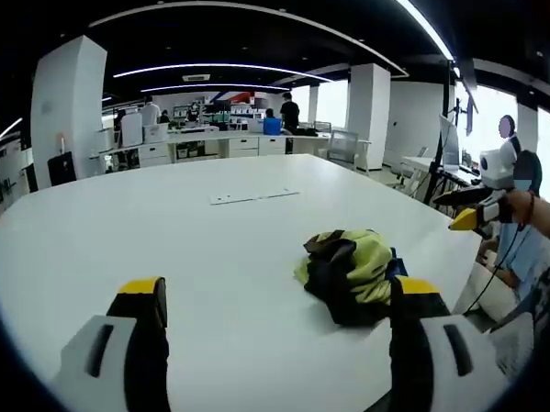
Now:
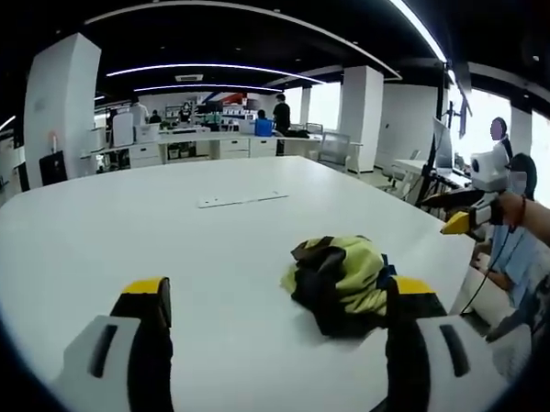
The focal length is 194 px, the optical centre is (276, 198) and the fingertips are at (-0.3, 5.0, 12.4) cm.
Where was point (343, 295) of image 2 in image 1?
[354, 285]
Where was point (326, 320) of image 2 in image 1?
[337, 310]
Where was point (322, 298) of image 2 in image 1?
[334, 288]
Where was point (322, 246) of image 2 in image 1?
[333, 239]
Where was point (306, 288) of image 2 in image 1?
[318, 279]
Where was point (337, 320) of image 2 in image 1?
[348, 310]
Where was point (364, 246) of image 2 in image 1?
[373, 238]
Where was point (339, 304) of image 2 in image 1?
[350, 293]
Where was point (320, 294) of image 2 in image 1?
[332, 284]
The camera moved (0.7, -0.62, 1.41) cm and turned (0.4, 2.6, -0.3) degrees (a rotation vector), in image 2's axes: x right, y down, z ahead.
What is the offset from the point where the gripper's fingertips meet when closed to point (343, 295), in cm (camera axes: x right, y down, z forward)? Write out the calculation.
Match in image 1: (354, 285)
Lens distortion: too large to triangulate
Estimated depth ~ 23.2 cm
Right of the camera ~ 9.4 cm
Down from the camera ~ 13.4 cm
Offset = (right, down, depth) - fingertips = (9.4, 13.4, 23.2) - (-0.3, 5.0, 12.4) = (9.7, 8.4, 10.8) cm
Would closing now pinch that exact spot? no
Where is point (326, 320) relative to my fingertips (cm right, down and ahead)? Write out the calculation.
Match in image 1: (337, 310)
Lens distortion: too large to triangulate
Estimated depth ~ 20.4 cm
Right of the camera ~ 6.4 cm
Down from the camera ~ 15.4 cm
Offset = (right, down, depth) - fingertips = (6.4, 15.4, 20.4) - (-0.3, 5.0, 12.4) = (6.7, 10.4, 8.0) cm
Would closing now pinch that exact spot? no
